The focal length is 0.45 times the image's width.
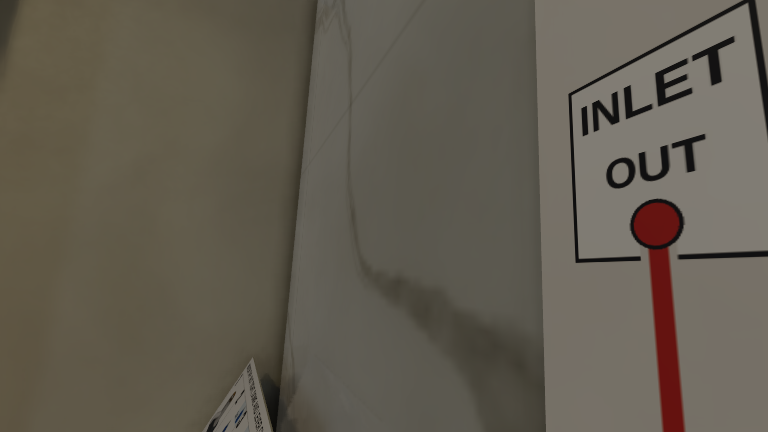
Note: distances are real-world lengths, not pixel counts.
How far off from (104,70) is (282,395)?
72.8 cm

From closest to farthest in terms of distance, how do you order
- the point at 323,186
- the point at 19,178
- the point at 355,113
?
the point at 355,113 → the point at 323,186 → the point at 19,178

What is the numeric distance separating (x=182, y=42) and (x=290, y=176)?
0.360 meters

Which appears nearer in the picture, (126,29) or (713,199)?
(713,199)

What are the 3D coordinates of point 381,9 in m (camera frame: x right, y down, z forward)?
(-0.003, -0.229, 0.401)

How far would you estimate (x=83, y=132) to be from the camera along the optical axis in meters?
0.682

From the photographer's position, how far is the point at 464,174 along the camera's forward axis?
0.694 ft

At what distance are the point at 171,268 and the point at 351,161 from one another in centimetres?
48.7

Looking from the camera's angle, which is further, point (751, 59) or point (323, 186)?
point (323, 186)

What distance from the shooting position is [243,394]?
577 millimetres

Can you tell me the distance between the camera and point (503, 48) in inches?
7.54

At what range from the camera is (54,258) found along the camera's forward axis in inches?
25.14

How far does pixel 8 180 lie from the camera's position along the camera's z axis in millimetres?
630

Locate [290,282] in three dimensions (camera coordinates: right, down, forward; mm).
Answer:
(-203, 145, 786)

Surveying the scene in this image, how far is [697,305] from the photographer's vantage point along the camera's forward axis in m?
0.095

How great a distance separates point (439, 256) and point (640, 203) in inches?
4.99

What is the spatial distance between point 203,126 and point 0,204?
0.355 meters

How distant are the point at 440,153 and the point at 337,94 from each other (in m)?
0.371

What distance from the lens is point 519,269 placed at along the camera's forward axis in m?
0.162

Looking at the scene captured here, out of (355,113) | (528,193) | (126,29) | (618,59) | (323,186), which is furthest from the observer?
(126,29)

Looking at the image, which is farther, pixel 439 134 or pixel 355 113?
pixel 355 113

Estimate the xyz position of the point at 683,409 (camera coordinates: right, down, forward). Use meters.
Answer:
(0.079, 0.051, 0.095)

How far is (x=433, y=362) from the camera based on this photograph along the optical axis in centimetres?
21.9
